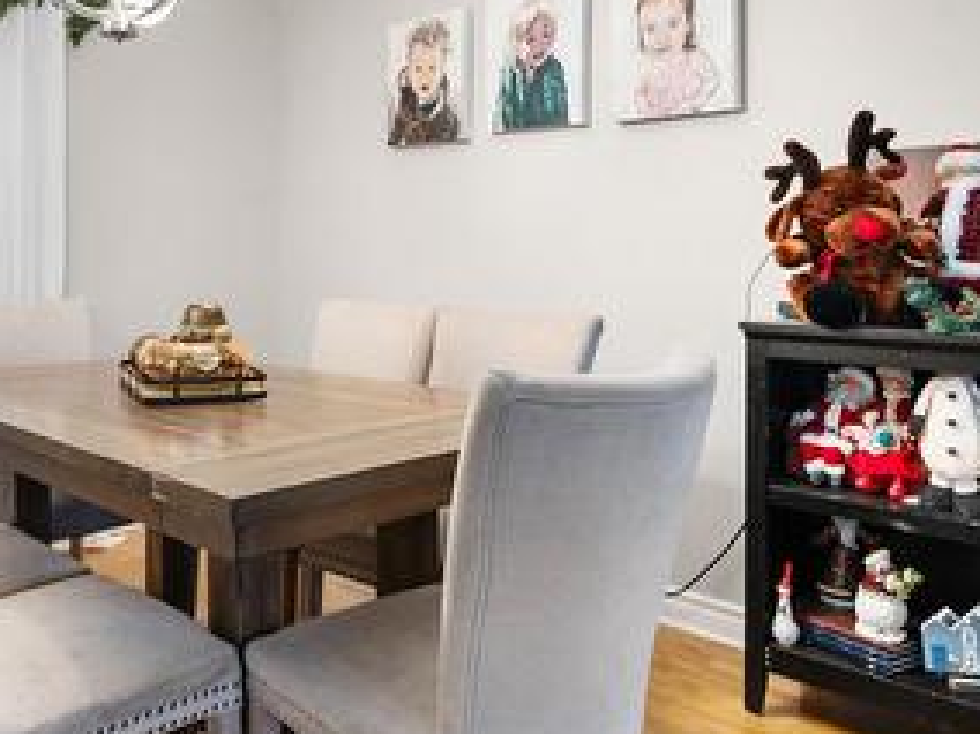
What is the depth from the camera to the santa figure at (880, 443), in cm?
207.3
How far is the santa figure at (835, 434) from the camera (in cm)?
215.8
